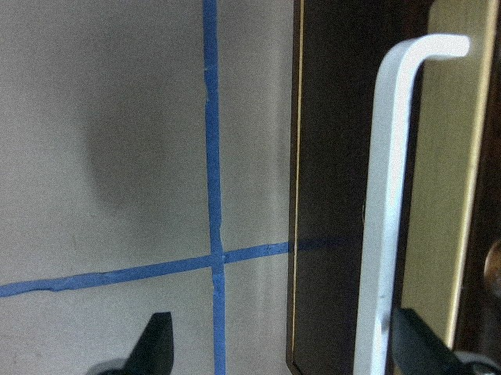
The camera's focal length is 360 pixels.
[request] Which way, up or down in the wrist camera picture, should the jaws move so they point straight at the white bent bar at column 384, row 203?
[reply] In the gripper's camera frame, the direction toward the white bent bar at column 384, row 203 is up.
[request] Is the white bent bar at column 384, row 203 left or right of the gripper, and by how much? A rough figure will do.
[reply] Seen from the wrist camera, the white bent bar at column 384, row 203 is offset from the fingertips by 4 centimetres to the right.
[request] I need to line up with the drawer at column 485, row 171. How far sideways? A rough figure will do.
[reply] The lateral shift required before the jaws line up with the drawer at column 485, row 171 is 7 centimetres to the right.
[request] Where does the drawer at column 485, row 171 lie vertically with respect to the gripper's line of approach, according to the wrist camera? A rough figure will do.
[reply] Viewed through the wrist-mounted camera, the drawer at column 485, row 171 is displaced vertically from the gripper's boresight by 7 centimetres up.
